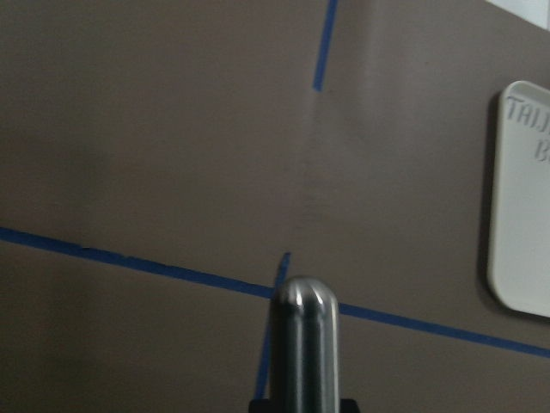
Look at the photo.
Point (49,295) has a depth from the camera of 306 mm.
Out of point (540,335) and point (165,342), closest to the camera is point (165,342).
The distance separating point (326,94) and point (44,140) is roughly 255 mm.
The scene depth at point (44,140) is 319 mm.
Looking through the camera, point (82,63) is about 335 mm away.
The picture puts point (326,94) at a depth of 396 mm.
